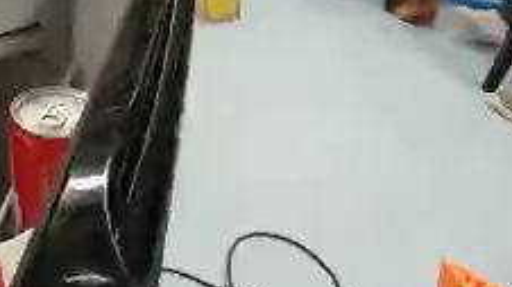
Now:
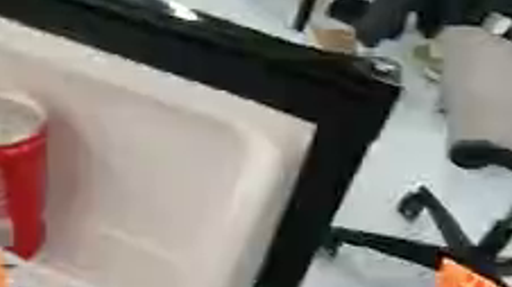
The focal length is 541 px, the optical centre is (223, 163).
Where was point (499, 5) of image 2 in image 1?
out of view
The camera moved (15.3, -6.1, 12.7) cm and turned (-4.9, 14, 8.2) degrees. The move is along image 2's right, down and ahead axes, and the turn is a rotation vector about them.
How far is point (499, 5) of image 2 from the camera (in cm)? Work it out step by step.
In image 1: out of view, so can't triangulate
Depth by eye ≈ 174.7 cm
